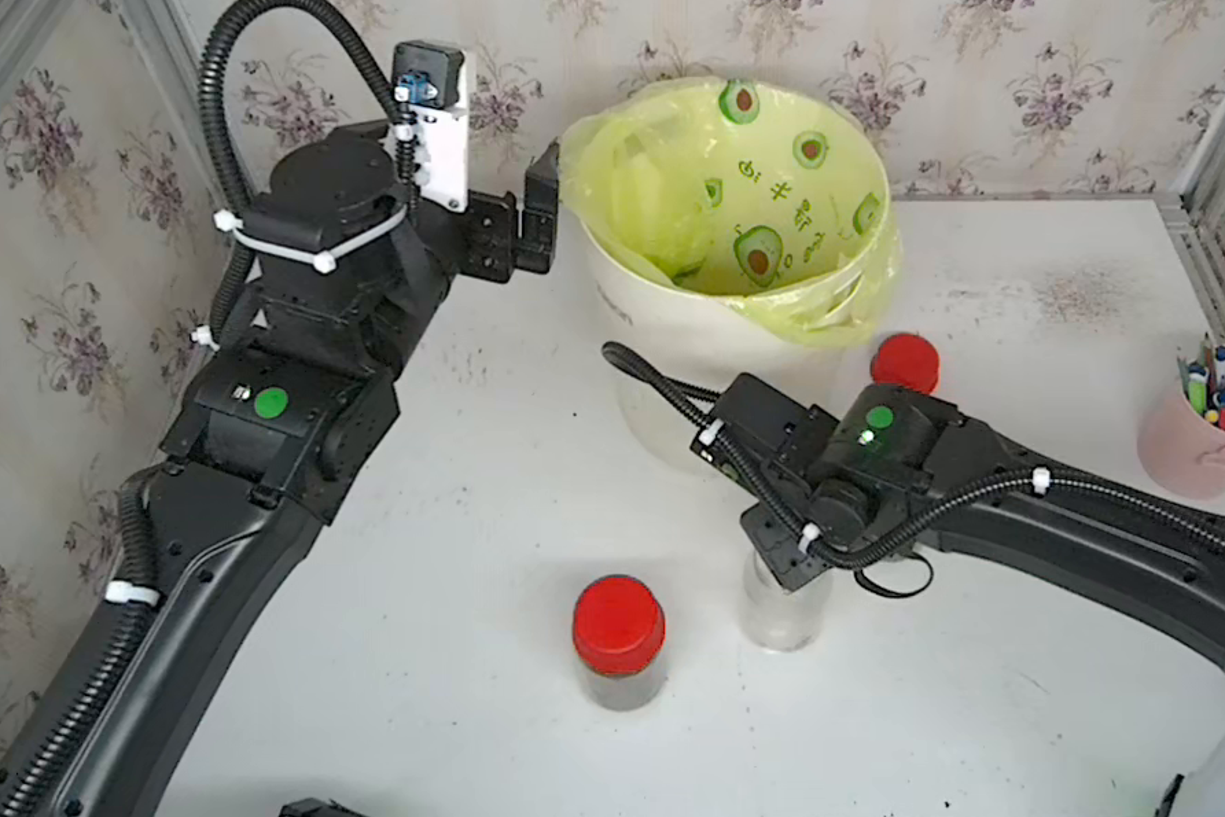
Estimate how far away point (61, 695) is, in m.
0.40
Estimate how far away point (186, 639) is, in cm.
41.6
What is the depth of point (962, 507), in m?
0.52
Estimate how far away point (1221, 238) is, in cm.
126.0
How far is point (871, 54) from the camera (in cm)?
113.8
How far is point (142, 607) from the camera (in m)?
0.41
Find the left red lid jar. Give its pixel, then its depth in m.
(620, 624), 0.772 m
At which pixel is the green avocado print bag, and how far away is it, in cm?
(775, 203), 95.7 cm
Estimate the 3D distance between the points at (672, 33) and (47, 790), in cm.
90.2
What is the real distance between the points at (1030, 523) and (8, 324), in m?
0.85
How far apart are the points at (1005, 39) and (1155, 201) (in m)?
0.32
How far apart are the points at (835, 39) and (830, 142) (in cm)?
27.0
